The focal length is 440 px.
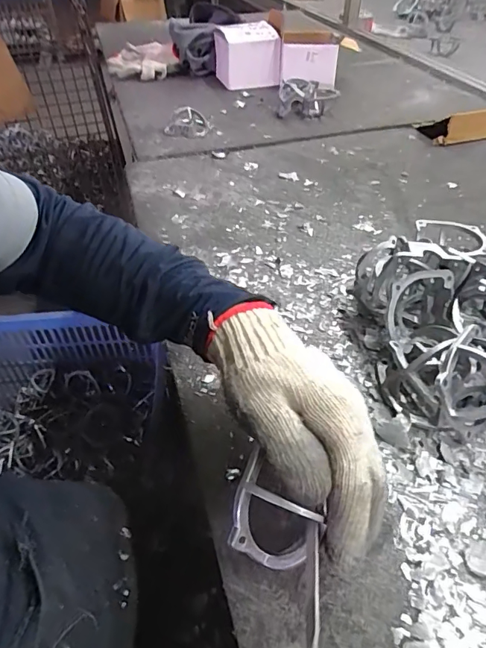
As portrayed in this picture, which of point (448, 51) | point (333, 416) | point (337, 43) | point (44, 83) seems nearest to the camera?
point (333, 416)

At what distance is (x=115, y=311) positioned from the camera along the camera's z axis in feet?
1.220

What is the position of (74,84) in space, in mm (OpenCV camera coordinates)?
(-808, -1150, 2136)

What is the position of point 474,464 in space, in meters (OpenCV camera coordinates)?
(0.193, 0.117, 0.371)

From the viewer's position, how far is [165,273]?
347 mm

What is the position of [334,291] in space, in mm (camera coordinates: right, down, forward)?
(111, -39, 538)

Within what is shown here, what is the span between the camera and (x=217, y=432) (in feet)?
1.302

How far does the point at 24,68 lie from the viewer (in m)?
2.121

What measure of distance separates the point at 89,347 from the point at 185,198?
56.1 centimetres

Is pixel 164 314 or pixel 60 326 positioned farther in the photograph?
pixel 60 326

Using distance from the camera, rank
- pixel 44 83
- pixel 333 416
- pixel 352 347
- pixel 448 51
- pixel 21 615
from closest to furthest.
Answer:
pixel 333 416 < pixel 21 615 < pixel 352 347 < pixel 448 51 < pixel 44 83

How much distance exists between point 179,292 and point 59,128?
7.433 ft

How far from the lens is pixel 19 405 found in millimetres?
1128

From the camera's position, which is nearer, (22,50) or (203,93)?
(203,93)

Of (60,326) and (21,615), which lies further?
(60,326)

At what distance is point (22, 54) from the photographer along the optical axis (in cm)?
216.7

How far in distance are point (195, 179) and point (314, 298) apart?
35.4 centimetres

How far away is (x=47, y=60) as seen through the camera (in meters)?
2.116

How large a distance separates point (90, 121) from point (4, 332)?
5.005ft

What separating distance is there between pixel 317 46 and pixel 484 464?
101.4 centimetres

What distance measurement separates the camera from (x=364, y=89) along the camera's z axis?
1.157 meters

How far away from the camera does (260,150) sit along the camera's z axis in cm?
84.4

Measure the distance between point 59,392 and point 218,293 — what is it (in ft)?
3.000
